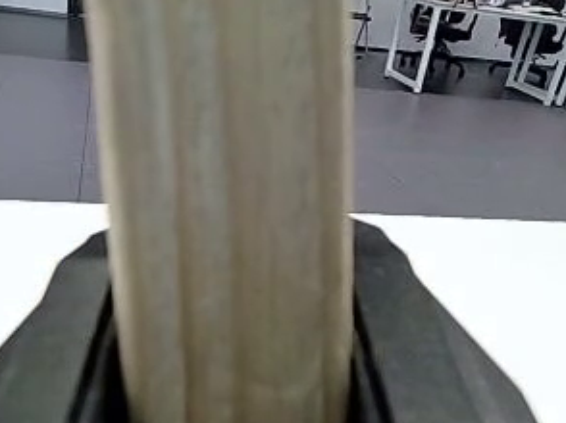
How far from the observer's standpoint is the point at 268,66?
0.055 meters

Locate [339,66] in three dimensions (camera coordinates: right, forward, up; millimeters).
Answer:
(5, 56, 14)

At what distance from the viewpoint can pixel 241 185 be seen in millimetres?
57

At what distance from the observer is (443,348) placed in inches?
2.41

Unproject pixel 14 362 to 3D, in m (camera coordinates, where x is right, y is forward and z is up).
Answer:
(-0.028, 0.060, -0.016)

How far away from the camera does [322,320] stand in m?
0.059

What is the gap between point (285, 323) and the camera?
2.31 inches

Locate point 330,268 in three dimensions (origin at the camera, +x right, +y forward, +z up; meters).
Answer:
(0.005, 0.058, -0.006)

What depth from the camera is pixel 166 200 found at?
5.7cm

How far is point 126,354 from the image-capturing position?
60 mm

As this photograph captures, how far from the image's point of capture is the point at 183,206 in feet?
0.186

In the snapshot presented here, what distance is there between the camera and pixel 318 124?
0.185 feet
